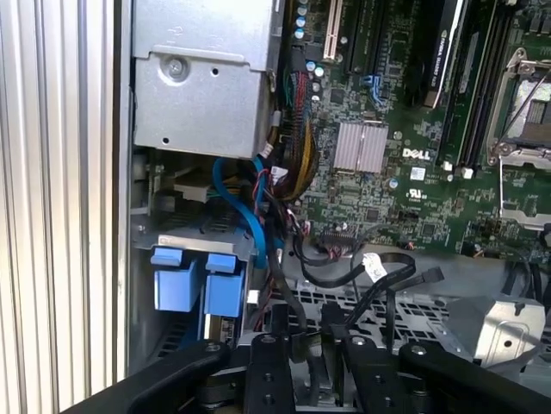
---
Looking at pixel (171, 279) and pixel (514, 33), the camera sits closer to pixel (171, 279).
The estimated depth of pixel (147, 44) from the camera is one hundred sixty-three millimetres.
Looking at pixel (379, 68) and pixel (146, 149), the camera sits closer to pixel (146, 149).
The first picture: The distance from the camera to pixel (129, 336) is two hundred eleven millimetres.
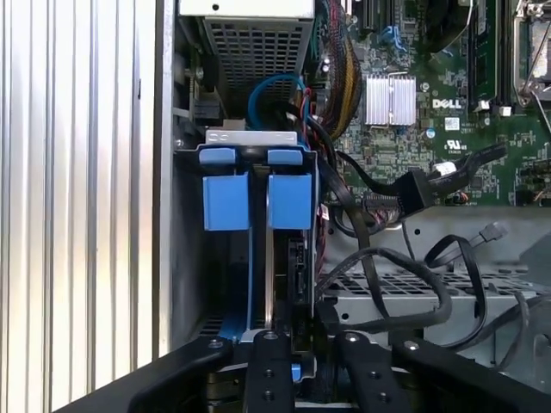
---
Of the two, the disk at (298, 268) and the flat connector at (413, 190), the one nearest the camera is the flat connector.
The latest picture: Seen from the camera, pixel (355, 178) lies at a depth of three hundred two millimetres.
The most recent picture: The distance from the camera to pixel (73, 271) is three hundred seventeen millimetres.
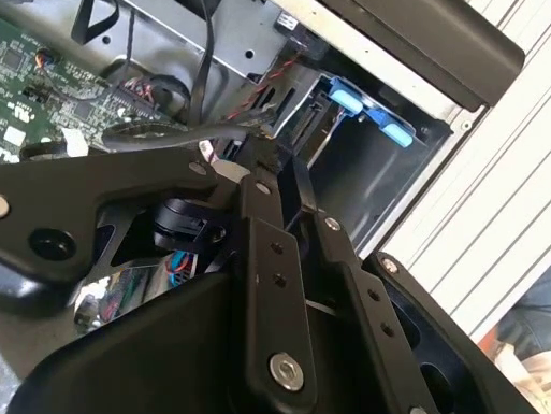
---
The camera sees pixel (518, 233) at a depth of four hundred thirty-nine millimetres.
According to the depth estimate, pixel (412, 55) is one hundred eighty-five millimetres from the camera.
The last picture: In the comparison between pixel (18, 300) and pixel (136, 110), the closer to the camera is pixel (18, 300).
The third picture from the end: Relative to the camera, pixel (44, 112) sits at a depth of three hundred thirty-three millimetres.
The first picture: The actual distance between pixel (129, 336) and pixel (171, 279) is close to forty-eight millimetres.
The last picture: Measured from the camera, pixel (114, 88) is three hundred ten millimetres away.
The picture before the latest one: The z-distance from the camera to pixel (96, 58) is three hundred sixteen millimetres.
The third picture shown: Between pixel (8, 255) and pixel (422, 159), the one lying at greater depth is pixel (422, 159).
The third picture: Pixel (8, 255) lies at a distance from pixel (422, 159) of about one hundred ninety-nine millimetres.
